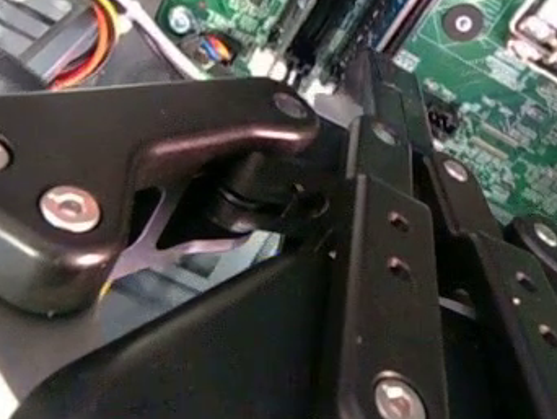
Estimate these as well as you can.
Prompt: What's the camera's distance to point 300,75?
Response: 18.9 cm

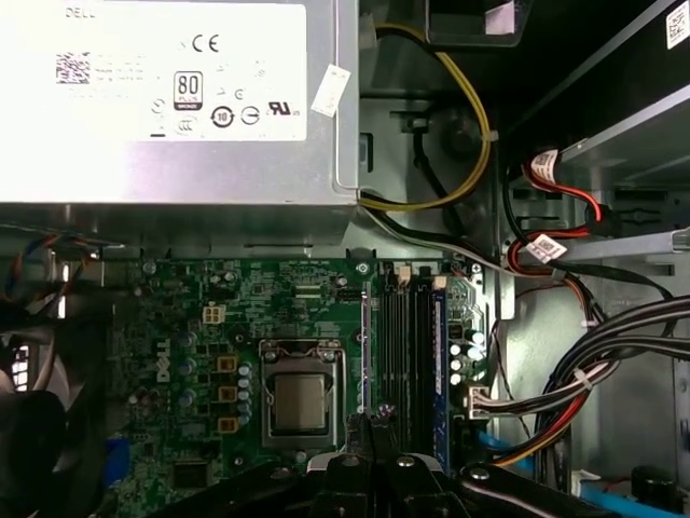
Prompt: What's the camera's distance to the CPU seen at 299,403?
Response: 25.9 cm

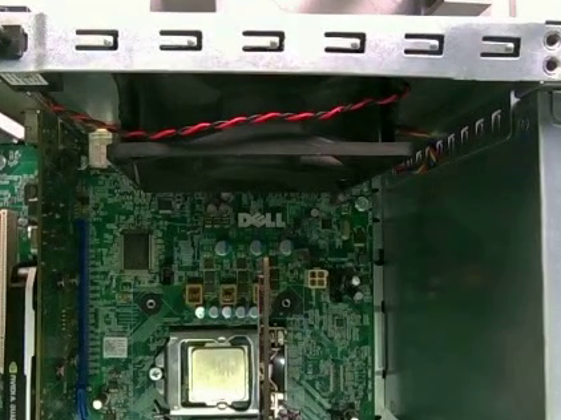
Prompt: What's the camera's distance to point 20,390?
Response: 20.6 cm

